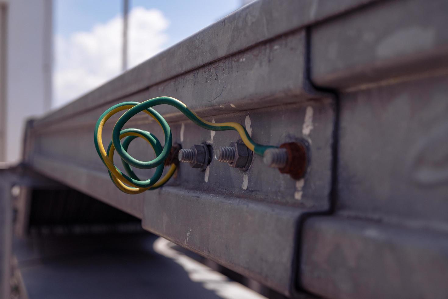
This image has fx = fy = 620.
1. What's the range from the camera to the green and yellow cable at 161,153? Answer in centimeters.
It's about 38.5 centimeters away.
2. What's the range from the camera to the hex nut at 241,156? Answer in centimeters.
It's about 35.1 centimeters away.
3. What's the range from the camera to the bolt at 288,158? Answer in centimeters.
It's about 30.9 centimeters away.
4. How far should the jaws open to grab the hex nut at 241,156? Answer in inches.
Just about 0.6 inches.
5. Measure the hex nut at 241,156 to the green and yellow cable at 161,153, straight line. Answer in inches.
~2.3 inches
